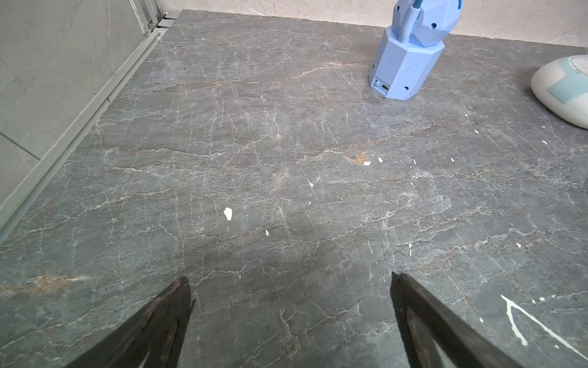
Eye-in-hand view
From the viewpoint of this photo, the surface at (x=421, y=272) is 0.14 meters away.
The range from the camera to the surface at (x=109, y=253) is 0.14 meters.
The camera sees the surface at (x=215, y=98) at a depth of 0.23 meters.
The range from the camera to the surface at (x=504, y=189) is 0.18 meters.
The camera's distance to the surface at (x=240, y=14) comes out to 0.34 meters.
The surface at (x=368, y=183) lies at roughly 0.18 meters from the camera.
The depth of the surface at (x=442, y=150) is 0.21 meters.
